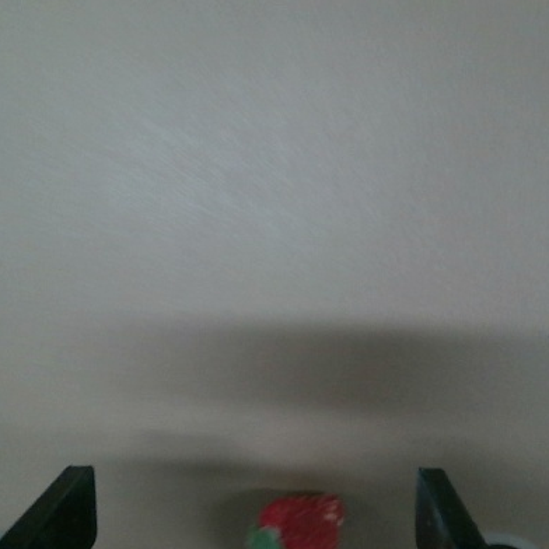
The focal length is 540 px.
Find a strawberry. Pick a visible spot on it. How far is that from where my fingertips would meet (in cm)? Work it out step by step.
Where the fingertips would meet: pixel (257, 480), depth: about 16.4 cm
Strawberry: pixel (294, 538), depth: about 19.4 cm
Ahead = object depth - fingertip depth = 19.4 - 16.4 = 3.0 cm
Right of the fingertips: about 1.2 cm
Down from the fingertips: about 3.3 cm
Straight-line distance = sqrt(ahead^2 + right^2 + down^2) = sqrt(3.0^2 + 1.2^2 + 3.3^2) = 4.6 cm
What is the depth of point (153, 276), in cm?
21.4
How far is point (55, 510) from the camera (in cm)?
12.5
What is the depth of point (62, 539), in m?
0.128
